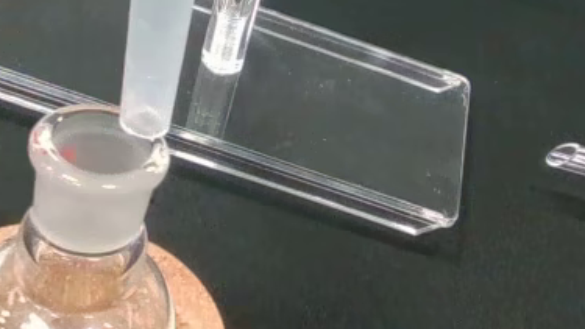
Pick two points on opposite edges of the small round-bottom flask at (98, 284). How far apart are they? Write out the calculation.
Physical span ≈ 4.2 cm
Endpoints: (5, 243), (174, 319)
Apparent span = √((174 - 5)² + (319 - 243)²) = 185 px
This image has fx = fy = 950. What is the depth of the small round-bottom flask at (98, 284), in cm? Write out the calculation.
Distance from the camera = focal length × physical span / apparent span = 950 × 4.2 / 185 = 21.6 cm
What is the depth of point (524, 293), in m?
0.33
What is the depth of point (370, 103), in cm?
37.5
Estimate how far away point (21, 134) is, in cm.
31.3
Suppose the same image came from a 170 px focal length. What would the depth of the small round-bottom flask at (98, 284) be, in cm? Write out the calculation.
Distance from the camera = focal length × physical span / apparent span = 170 × 4.2 / 185 = 3.9 cm
